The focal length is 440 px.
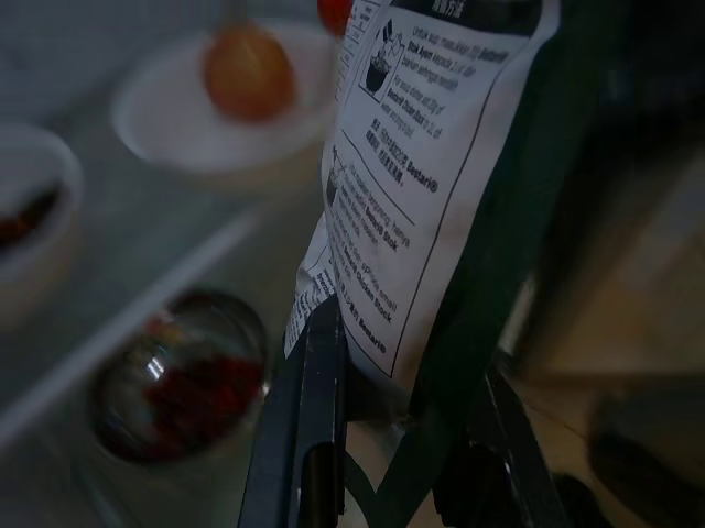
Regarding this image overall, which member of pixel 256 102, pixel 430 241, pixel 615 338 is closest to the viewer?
pixel 430 241

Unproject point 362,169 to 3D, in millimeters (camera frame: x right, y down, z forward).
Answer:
(2, -16, 75)

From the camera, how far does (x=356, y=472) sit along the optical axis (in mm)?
81

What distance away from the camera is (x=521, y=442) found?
0.065 metres

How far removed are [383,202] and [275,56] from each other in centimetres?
26.9

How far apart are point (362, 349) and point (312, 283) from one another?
56mm

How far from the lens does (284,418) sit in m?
0.066

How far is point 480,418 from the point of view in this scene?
66mm

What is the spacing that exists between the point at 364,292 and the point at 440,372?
0.69 inches

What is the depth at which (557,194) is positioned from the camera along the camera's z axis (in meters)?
0.052

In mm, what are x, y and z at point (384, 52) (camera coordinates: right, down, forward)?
(5, -37, 76)

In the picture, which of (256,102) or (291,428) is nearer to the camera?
(291,428)

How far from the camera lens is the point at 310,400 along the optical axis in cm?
6.7

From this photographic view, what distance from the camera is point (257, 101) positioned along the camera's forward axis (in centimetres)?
29.5

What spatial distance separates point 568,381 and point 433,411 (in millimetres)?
952

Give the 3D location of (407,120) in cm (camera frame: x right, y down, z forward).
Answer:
(0.8, -2.2, 6.6)

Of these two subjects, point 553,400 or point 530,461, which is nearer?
point 530,461

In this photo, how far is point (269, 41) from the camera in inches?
11.65

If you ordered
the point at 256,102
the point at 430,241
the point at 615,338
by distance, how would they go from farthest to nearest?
the point at 615,338
the point at 256,102
the point at 430,241

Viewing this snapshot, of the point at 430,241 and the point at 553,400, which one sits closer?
the point at 430,241

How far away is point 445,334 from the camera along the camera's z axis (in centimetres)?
6.0

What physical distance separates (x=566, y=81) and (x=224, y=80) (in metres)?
0.282
